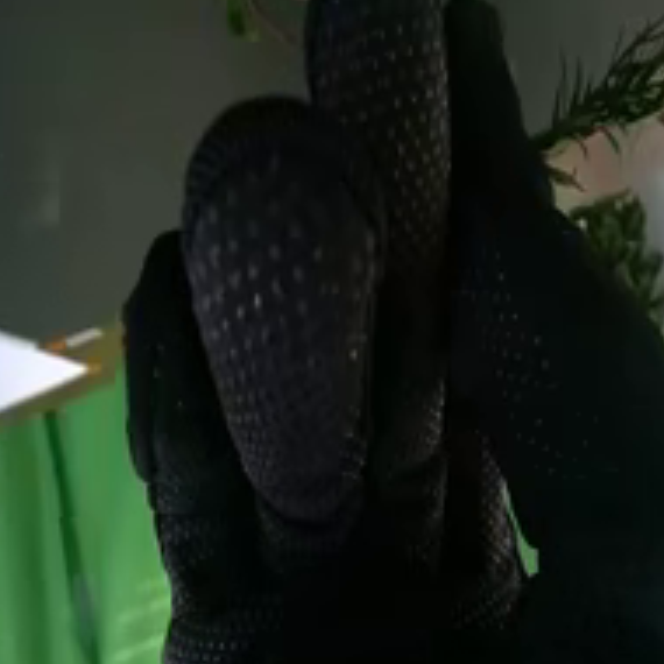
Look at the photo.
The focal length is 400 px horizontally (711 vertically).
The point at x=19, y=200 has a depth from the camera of 17.4 centimeters.
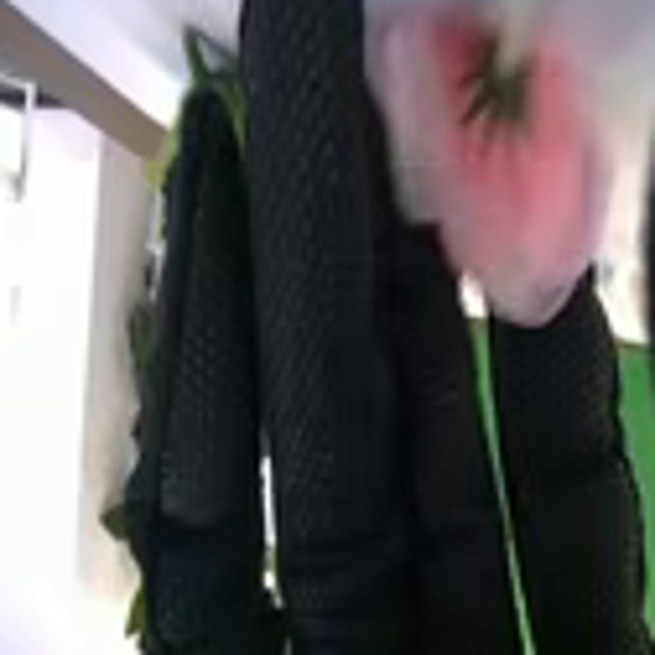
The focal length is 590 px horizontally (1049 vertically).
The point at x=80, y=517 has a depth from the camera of 293.0 centimeters.
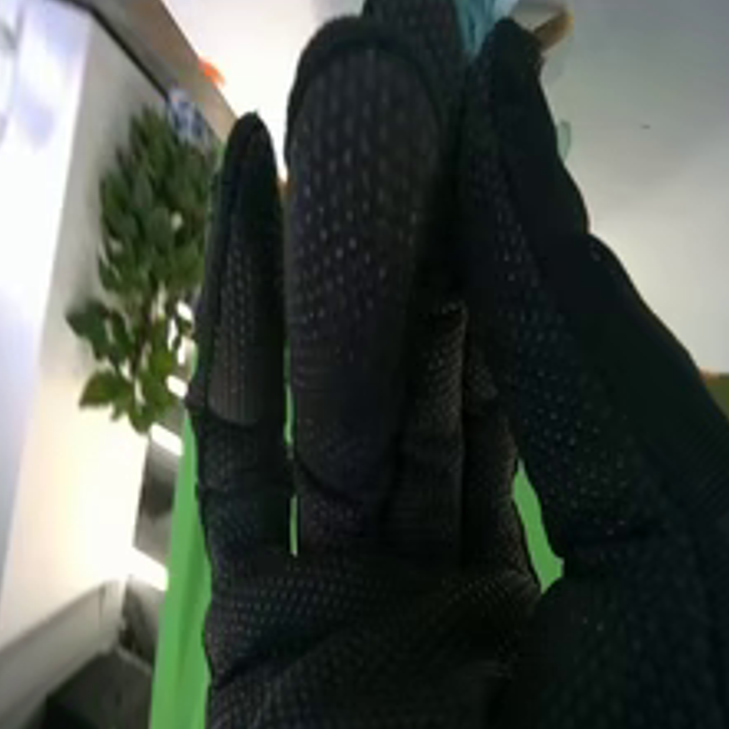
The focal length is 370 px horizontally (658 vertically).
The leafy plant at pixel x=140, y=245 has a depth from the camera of 260.5 centimeters.
